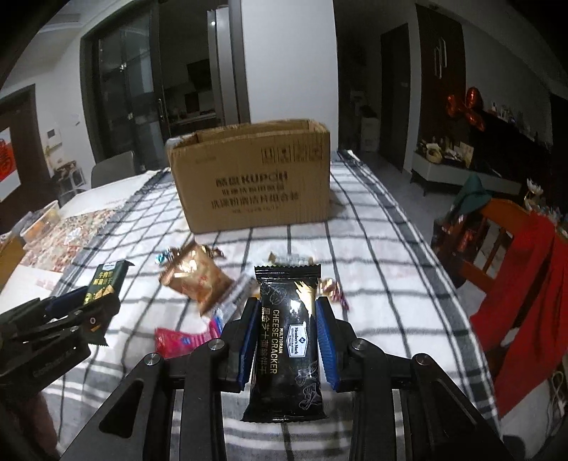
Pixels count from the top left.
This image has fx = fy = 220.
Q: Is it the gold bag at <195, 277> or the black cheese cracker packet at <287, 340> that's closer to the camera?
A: It looks like the black cheese cracker packet is nearer.
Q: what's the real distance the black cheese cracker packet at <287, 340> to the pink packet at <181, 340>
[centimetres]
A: roughly 12.9 cm
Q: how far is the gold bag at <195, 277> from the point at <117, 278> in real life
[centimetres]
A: 8.8 cm or so.
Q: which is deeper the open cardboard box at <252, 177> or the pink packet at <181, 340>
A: I'd go with the open cardboard box.
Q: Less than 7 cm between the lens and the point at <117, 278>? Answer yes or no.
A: No.
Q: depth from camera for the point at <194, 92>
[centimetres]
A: The point at <194, 92> sits about 288.1 cm away.
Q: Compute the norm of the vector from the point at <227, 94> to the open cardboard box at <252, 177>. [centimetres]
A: Straight line: 148.1 cm.
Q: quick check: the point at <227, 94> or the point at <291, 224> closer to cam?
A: Should be the point at <291, 224>.
